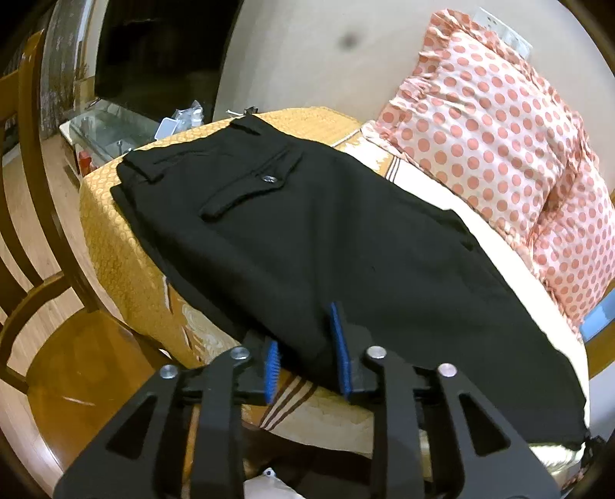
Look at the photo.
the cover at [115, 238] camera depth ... 6 in
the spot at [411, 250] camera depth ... 7 in
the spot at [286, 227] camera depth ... 6 in
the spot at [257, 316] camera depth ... 4 in
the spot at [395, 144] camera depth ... 18 in
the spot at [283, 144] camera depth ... 9 in
